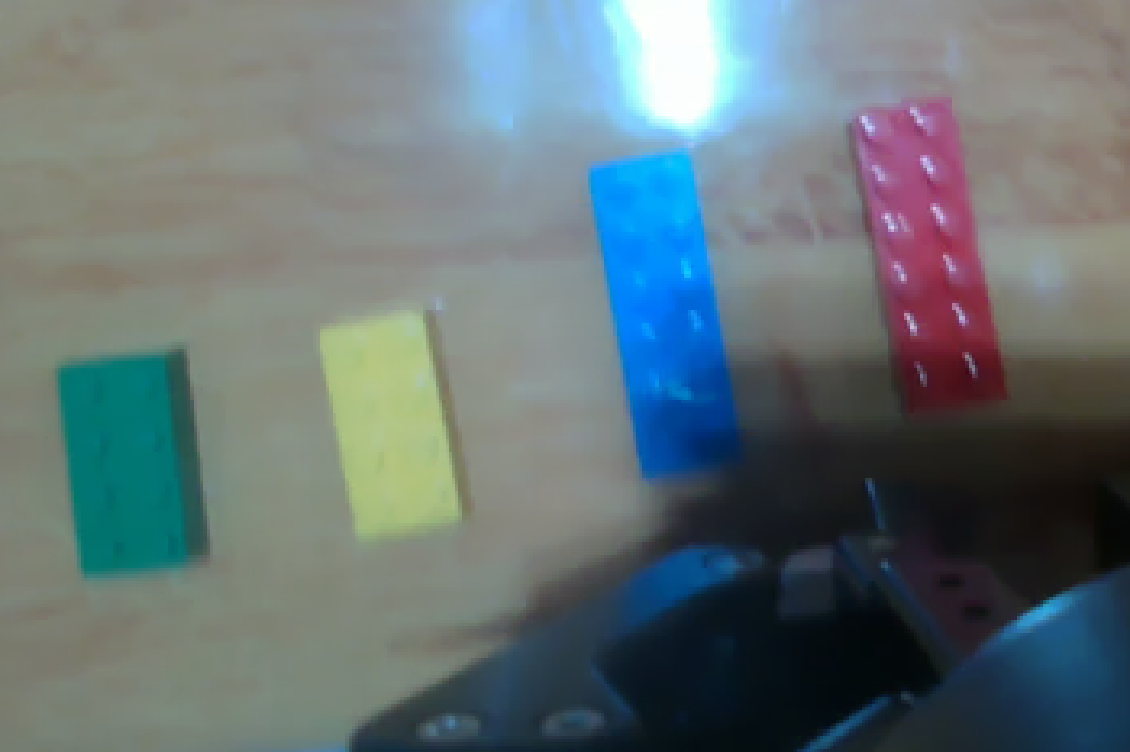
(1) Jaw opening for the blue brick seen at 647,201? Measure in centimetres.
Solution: Approximately 1.6 centimetres.
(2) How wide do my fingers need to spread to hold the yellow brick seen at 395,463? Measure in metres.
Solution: Approximately 0.017 metres.
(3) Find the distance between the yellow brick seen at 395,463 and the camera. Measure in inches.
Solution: Approximately 8.8 inches.
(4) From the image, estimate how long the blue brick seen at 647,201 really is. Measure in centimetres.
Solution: Approximately 4.9 centimetres.
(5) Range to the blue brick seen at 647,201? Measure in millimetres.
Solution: Approximately 227 millimetres.
